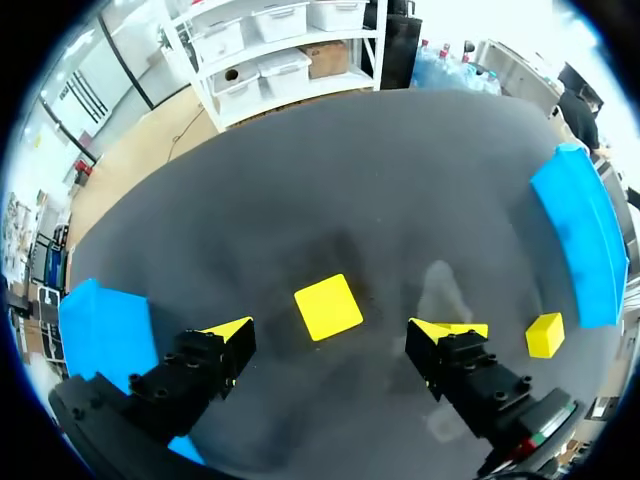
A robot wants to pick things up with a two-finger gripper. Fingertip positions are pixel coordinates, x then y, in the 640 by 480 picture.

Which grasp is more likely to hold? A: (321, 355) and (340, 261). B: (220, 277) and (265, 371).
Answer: A

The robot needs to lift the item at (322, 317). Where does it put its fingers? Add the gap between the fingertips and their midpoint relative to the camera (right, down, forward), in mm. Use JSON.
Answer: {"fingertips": [[292, 323], [366, 292]], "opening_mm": 52, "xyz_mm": [0, 41, 132]}

